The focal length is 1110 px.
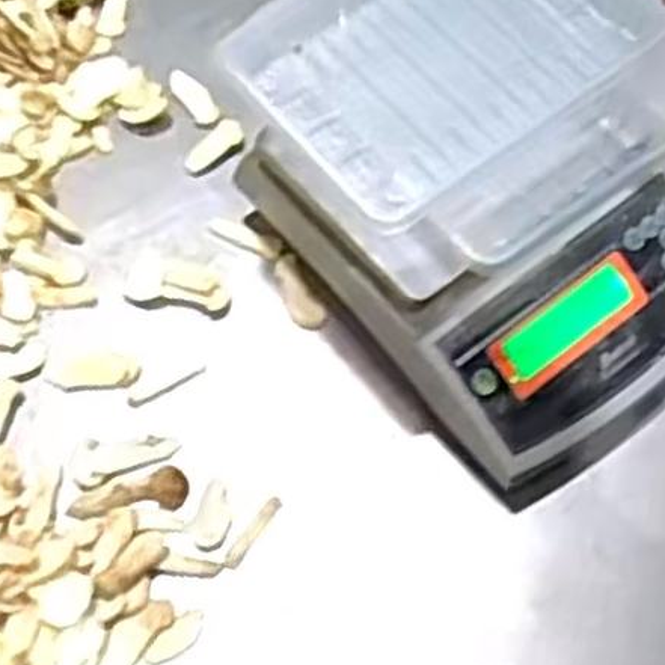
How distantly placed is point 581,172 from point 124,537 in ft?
1.028

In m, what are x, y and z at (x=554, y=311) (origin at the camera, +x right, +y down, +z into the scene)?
(0.120, -0.011, 0.598)

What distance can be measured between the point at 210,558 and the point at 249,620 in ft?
0.130

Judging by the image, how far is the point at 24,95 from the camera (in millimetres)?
720

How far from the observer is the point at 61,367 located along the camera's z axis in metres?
0.657

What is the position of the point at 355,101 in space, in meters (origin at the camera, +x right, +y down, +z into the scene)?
(0.012, -0.120, 0.589)

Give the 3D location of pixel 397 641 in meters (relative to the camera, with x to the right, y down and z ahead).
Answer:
(0.034, 0.164, 0.582)

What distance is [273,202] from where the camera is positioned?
25.22 inches

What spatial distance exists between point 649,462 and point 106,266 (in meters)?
0.342

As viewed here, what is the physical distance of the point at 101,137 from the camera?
72.6cm

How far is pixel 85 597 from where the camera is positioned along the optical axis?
57.6 centimetres

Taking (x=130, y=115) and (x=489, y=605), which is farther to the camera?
(x=130, y=115)

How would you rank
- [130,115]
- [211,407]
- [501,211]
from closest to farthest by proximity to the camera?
1. [501,211]
2. [211,407]
3. [130,115]

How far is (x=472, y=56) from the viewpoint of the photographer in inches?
23.76

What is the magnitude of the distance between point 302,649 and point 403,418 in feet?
0.466

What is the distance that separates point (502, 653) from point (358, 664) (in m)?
0.077

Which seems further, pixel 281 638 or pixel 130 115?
pixel 130 115

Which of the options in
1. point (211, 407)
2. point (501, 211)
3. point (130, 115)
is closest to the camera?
point (501, 211)

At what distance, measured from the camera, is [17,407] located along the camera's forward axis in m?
0.645

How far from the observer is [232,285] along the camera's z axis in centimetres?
67.7

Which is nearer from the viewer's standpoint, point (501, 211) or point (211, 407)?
point (501, 211)

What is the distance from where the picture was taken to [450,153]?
57.5 centimetres

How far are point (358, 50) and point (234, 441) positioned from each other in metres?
0.226
